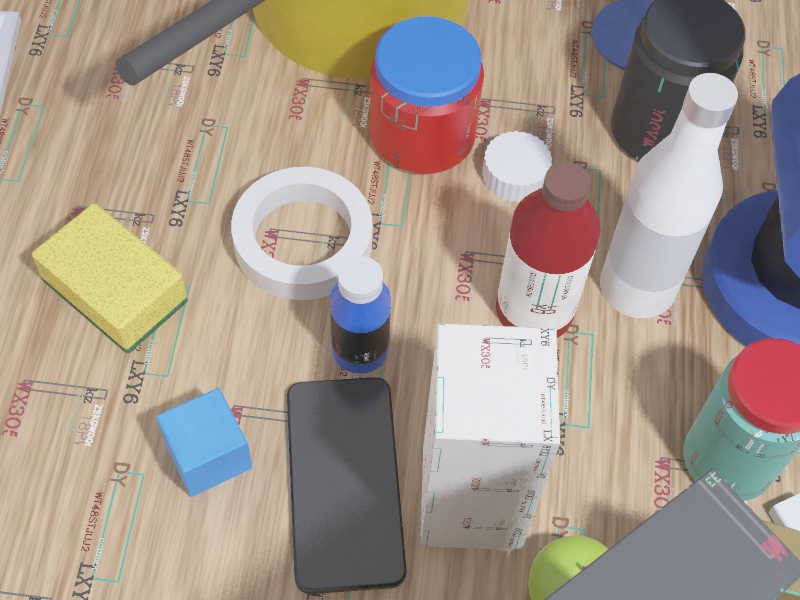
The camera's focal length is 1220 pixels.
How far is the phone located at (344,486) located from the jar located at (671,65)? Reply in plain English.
The distance is about 15.4 in.
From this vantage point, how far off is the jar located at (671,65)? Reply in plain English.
It's about 35.6 in away.
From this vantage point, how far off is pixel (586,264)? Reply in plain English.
Approximately 33.1 in.
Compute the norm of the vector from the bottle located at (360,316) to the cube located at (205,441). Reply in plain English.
Just about 5.3 in.
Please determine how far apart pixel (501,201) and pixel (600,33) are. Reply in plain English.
~7.9 in
